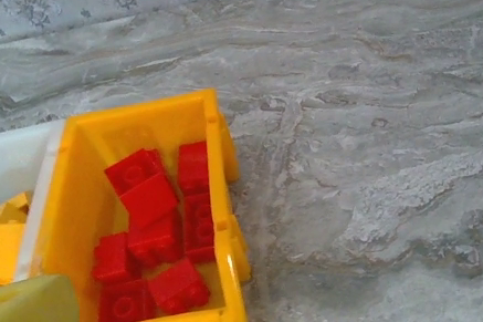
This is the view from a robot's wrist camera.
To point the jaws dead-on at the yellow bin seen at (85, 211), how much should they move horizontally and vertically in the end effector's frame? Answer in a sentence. The gripper should go 5.7 inches to the left and 4.6 inches down.
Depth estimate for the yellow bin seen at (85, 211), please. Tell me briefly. Around 12.4 inches.
